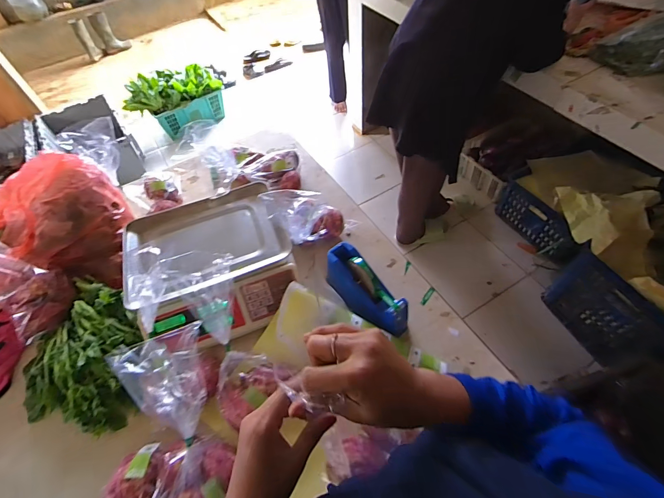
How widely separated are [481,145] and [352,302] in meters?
1.679

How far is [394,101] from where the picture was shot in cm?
104.8

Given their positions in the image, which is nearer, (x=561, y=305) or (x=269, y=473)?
(x=269, y=473)

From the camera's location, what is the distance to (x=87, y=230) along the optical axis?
76.3 cm

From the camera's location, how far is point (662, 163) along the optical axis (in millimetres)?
895

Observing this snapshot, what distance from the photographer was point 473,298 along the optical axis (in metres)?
1.549

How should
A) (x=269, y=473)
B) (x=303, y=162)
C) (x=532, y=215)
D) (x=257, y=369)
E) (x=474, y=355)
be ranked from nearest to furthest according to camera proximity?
(x=269, y=473)
(x=257, y=369)
(x=474, y=355)
(x=303, y=162)
(x=532, y=215)

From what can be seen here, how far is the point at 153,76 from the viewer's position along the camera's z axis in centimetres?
210.7

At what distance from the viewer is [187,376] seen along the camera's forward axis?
52.2cm

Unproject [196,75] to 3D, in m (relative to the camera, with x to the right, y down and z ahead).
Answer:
(-0.872, -1.115, 2.209)

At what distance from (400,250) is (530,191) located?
632 millimetres

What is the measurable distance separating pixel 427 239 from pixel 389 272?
98.8 cm

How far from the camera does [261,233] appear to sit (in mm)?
730

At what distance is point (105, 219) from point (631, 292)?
153.5cm

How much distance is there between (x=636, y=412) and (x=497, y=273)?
69.5cm

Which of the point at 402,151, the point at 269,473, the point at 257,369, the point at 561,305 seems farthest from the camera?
the point at 561,305

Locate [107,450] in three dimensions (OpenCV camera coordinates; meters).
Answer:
(-0.403, 0.362, 0.616)

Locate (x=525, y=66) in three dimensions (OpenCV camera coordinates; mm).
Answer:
(610, -576, 1083)

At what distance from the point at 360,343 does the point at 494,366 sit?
0.492m

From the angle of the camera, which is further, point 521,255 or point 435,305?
point 521,255

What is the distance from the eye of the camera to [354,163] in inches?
86.02

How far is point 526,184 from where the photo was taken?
5.122 ft

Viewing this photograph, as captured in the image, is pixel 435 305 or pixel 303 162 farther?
pixel 303 162
